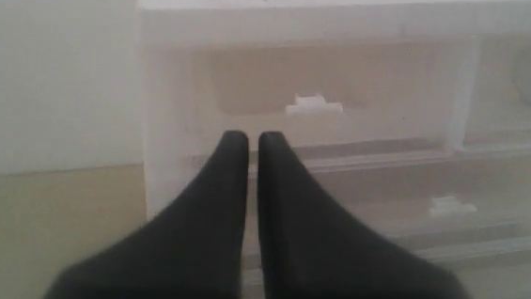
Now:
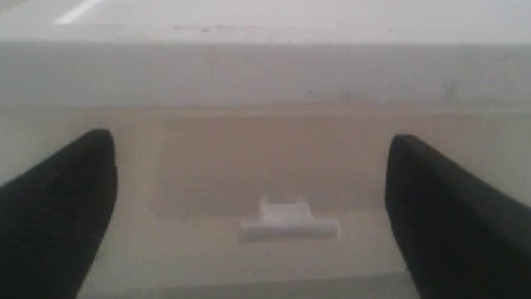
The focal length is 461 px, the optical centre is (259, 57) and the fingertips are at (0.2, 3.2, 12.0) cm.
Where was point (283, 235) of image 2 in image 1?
[309, 114]
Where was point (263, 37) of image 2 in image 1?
[300, 2]
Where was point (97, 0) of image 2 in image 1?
out of view
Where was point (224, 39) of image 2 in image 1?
[280, 4]
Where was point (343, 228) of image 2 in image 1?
[343, 109]
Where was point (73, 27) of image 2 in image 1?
out of view
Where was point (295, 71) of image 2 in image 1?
[318, 20]
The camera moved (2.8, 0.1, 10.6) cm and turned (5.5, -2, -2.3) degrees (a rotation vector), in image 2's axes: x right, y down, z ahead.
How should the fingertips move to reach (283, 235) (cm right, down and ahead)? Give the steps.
In image 1: (309, 114)
Lens distortion: small
With the camera's turn undone = (309, 114) rotated by (-5.5, 2, 2.3) degrees = (323, 162)
Disparity in y = 162 − 235 = -73 px
Pixels from centre = 162 − 57 = 105 px
Depth = (focal length × move down − pixels from centre × move ahead) / disparity = (461 × 0.1 − 105 × 10.6) / (-73) = (46.1 − 1113) / (-73) = -1066.9 / (-73) = 14.6 cm
Right of the camera = (x − centre x) × depth / focal length = (283 − 259) × 14.6 / 461 = 0.8 cm
Down from the camera = (y − centre y) × depth / focal length = (235 − 57) × 14.6 / 461 = 5.6 cm
Offset = (right, down, depth) − fingertips = (0.8, 5.6, 14.6) − (0.2, 3.2, 12.0) = (0.6, 2.4, 2.6) cm
Would the fingertips close on that exact spot? no
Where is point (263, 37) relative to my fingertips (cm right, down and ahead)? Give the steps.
In image 1: (300, 2)
Lens distortion: small
With the camera's turn undone = (300, 2) rotated by (-5.5, 2, 2.3) degrees = (317, 48)
Disparity in x = 317 − 263 = 54 px
Pixels from centre = 317 − 259 = 58 px
Depth = (focal length × move right − pixels from centre × move ahead) / disparity = (461 × 2.8 − 58 × 10.6) / 54 = (1290.8 − 614.8) / 54 = 676 / 54 = 12.5 cm
Right of the camera = (x − centre x) × depth / focal length = (263 − 259) × 12.5 / 461 = 0.1 cm
Down from the camera = (y − centre y) × depth / focal length = (37 − 57) × 12.5 / 461 = -0.5 cm
Offset = (right, down, depth) − fingertips = (0.1, -0.5, 12.5) − (0.2, 3.2, 12.0) = (-0.1, -3.7, 0.5) cm
Would the fingertips close on that exact spot? no
